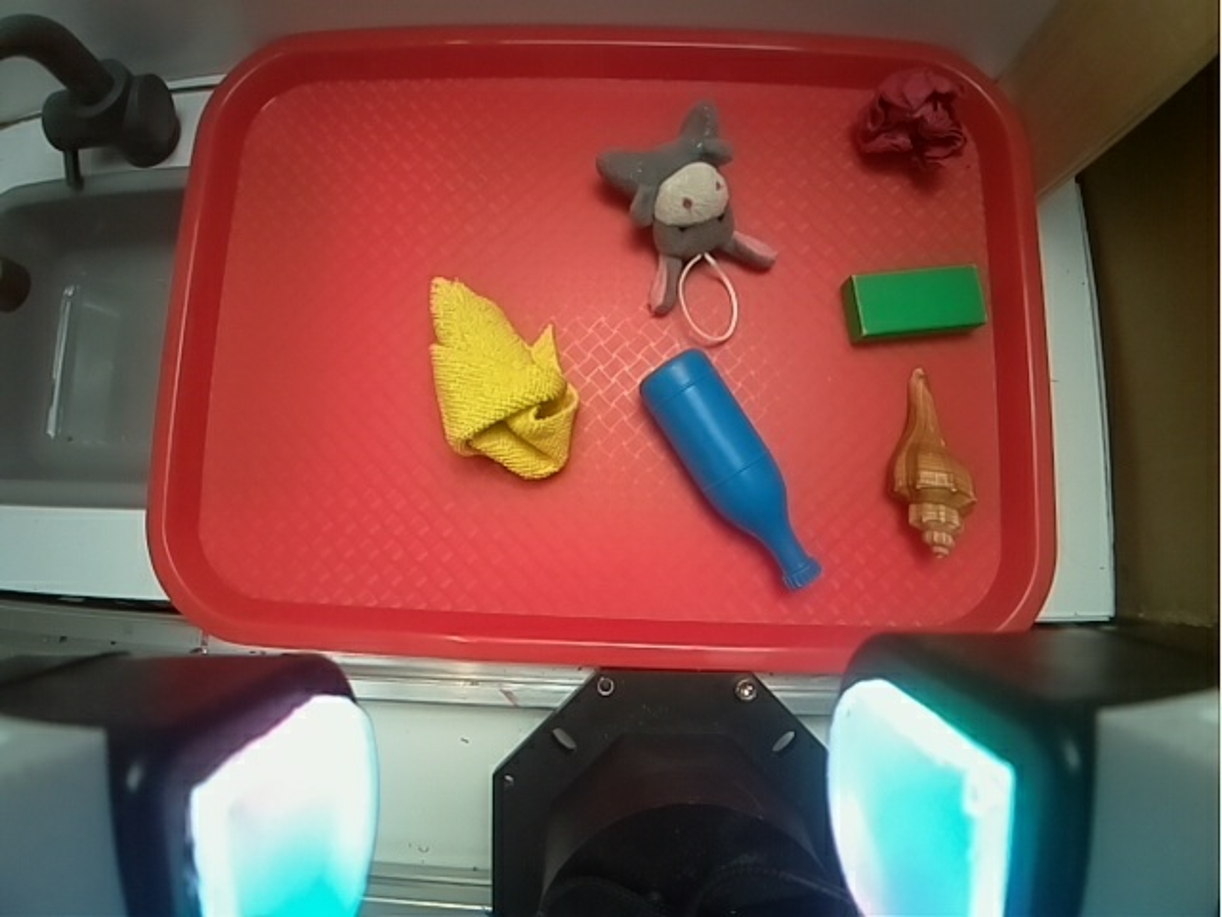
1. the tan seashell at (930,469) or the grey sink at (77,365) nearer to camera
the tan seashell
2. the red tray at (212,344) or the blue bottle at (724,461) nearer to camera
the blue bottle
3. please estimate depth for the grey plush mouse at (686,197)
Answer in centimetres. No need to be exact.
about 27 centimetres
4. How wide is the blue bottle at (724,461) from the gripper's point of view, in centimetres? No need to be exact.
about 3 centimetres
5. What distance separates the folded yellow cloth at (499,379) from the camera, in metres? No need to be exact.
about 0.27 metres
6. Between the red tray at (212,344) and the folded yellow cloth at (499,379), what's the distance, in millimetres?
about 151 millimetres
